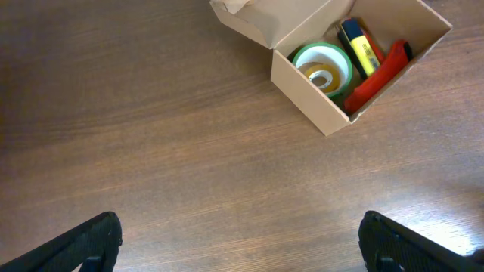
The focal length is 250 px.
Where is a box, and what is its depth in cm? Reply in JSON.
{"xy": [284, 23], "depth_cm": 32.8}
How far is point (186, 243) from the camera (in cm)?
38.4
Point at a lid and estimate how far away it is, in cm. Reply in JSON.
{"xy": [268, 19], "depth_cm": 33.2}
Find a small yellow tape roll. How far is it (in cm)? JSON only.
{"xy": [325, 72], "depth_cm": 40.1}
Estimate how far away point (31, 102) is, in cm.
44.7
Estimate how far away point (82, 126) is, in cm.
43.1
